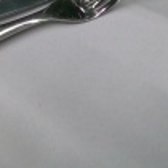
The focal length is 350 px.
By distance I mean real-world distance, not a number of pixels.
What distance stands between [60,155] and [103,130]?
0.83 inches

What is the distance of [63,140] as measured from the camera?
5.71 inches

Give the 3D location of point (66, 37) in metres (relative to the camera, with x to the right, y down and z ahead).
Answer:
(-0.010, -0.024, 0.181)

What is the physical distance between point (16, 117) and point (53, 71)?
0.098 ft

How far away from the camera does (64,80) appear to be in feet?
0.538

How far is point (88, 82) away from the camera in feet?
0.534

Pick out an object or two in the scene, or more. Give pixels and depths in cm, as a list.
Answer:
- white table [98,135]: 14.7 cm

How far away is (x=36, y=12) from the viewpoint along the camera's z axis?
0.624 ft

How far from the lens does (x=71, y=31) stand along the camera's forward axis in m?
0.184

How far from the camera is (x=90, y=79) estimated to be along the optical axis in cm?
16.4

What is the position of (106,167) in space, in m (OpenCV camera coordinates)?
(0.008, 0.032, 0.138)

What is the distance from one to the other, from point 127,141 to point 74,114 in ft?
0.082

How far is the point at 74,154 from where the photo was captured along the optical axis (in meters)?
0.141

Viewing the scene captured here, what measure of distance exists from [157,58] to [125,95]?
2.8 cm

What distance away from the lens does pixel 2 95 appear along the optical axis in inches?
6.26
